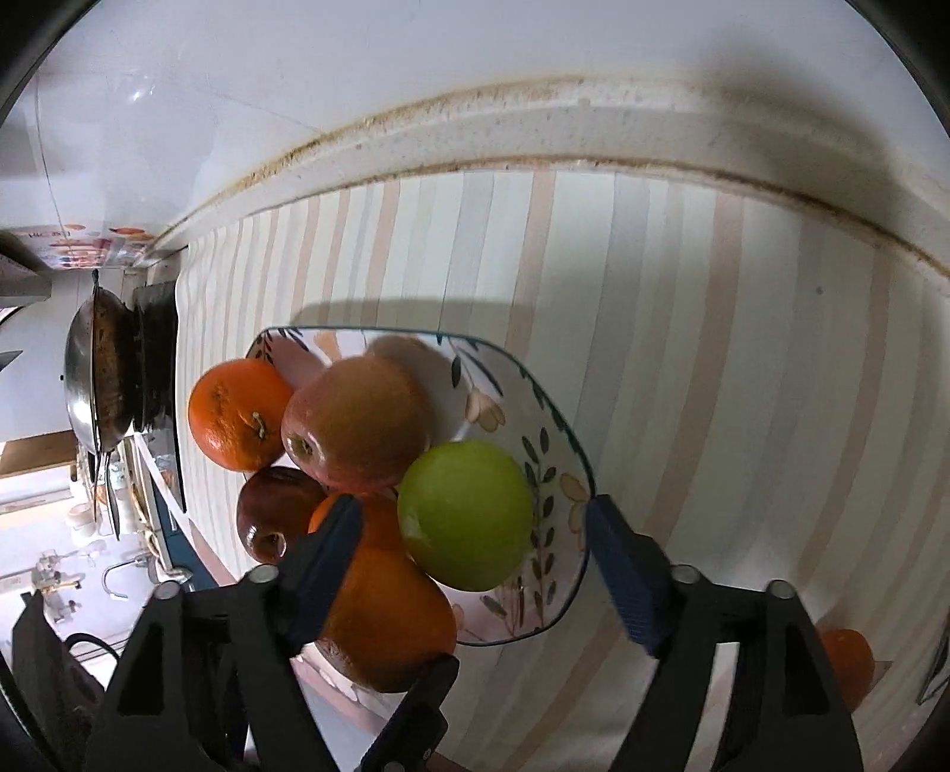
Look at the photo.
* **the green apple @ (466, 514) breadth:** 50 millimeters
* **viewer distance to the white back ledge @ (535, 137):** 124 millimeters
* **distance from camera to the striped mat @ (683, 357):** 125 millimeters
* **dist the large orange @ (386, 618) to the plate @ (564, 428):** 92 millimeters
